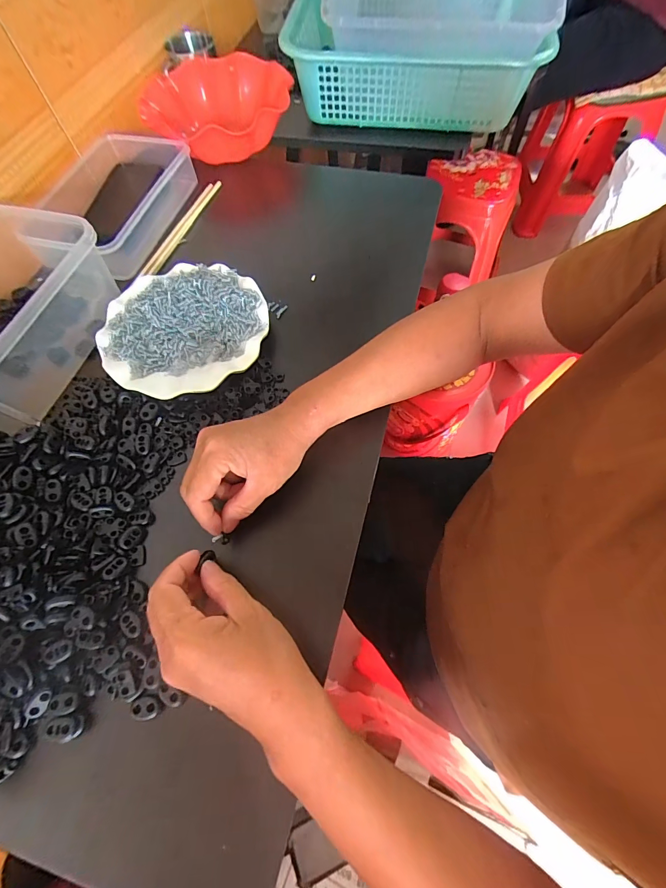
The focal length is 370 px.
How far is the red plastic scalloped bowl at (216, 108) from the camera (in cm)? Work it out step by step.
Endpoints: (138, 104), (290, 104)
Actual span ≈ 24.1 cm
Span in the image = 290 - 138 = 152 px
Distance from the camera = focal length × actual span / span in the image = 370 × 24.1 / 152 = 58.7 cm
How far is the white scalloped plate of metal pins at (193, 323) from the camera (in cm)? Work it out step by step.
Endpoints: (95, 334), (267, 334)
Actual span ≈ 19.4 cm
Span in the image = 267 - 95 = 172 px
Distance from the camera = focal length × actual span / span in the image = 370 × 19.4 / 172 = 41.7 cm
